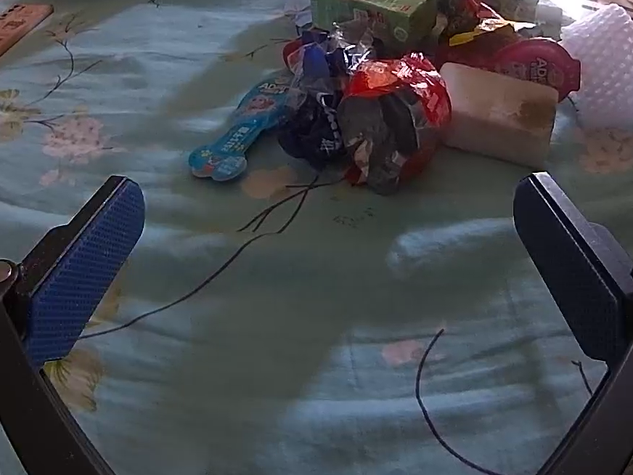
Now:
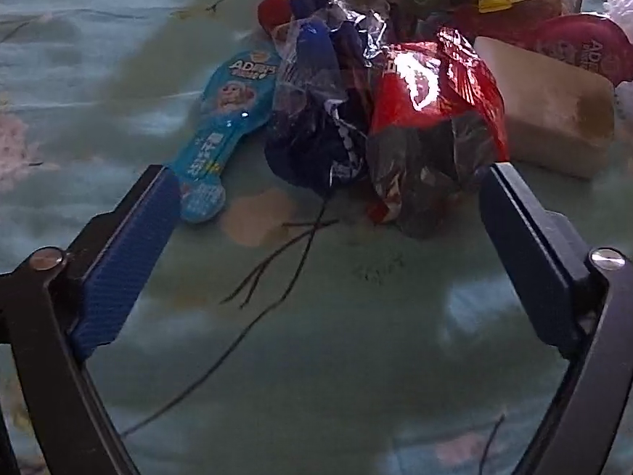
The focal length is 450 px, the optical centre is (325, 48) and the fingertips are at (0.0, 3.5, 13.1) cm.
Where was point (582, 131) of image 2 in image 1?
[524, 123]
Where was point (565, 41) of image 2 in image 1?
[518, 62]
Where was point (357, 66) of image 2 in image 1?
[343, 75]
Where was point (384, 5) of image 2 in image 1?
[368, 38]
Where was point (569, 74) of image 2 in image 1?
[520, 86]
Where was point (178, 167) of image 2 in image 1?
[215, 147]
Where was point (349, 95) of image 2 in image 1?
[336, 93]
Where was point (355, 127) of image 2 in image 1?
[337, 112]
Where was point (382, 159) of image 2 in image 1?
[352, 132]
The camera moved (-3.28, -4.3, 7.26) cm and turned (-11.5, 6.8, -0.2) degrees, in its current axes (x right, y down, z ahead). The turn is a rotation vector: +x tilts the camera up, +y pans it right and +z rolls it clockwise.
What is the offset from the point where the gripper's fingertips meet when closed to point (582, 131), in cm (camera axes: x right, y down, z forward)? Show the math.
In image 1: (524, 123)
Lens distortion: too large to triangulate
Estimated depth ~ 17.5 cm
Right of the camera ~ 11.5 cm
Down from the camera ~ 3.7 cm
From the fingertips = (right, down, depth) - fingertips = (11.5, 3.7, 17.5) - (0.0, 3.5, 13.1) = (11.5, 0.2, 4.4) cm
Is that point where the fingertips would close? no
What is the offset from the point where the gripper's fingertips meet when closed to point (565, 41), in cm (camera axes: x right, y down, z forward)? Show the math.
In image 1: (518, 62)
Lens distortion: too large to triangulate
Estimated depth ~ 20.9 cm
Right of the camera ~ 12.5 cm
Down from the camera ~ -0.3 cm
From the fingertips = (right, down, depth) - fingertips = (12.5, -0.3, 20.9) - (0.0, 3.5, 13.1) = (12.5, -3.8, 7.8) cm
Is that point where the fingertips would close? no
